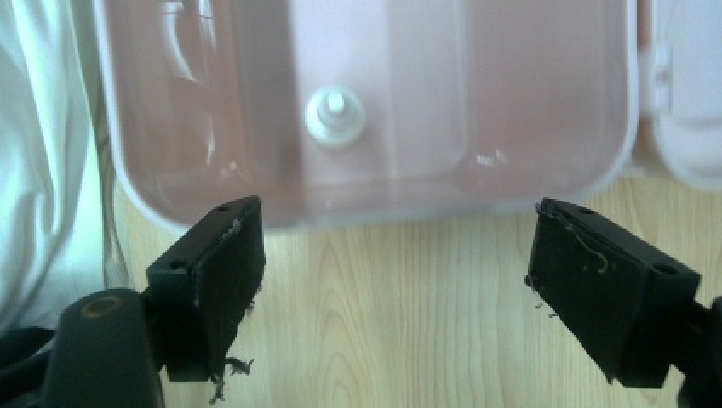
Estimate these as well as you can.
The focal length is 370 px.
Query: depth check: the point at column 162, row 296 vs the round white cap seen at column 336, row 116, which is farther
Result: That would be the round white cap seen at column 336, row 116.
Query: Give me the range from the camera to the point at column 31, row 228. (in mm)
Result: It's 239 mm away.
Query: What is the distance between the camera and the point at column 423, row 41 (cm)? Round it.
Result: 23 cm, roughly.
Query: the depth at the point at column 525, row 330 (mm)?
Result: Estimated at 257 mm.
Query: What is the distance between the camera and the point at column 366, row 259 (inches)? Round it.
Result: I'd estimate 10 in.
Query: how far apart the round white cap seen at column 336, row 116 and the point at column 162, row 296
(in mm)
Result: About 183 mm, straight-line.
